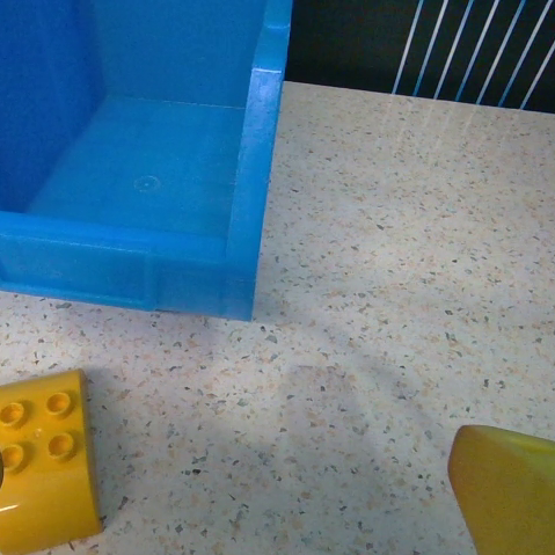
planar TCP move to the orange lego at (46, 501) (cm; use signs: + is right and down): -5.6, 5.5
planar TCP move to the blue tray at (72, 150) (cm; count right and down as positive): -10.1, -1.7
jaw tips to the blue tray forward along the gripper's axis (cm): 24.6
